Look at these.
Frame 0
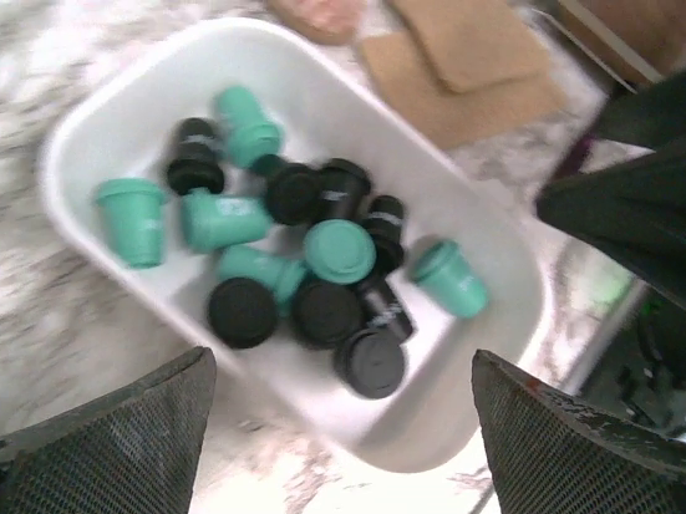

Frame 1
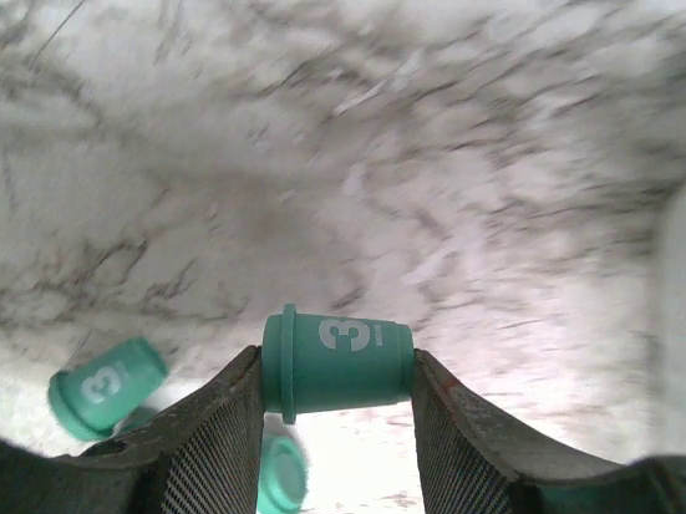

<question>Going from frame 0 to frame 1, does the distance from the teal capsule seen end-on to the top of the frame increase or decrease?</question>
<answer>Increase</answer>
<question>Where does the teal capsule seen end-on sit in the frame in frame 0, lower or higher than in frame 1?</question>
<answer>Higher</answer>
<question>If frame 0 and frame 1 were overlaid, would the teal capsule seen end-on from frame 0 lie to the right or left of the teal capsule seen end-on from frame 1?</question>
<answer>Right</answer>
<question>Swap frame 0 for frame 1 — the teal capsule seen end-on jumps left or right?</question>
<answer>Left</answer>
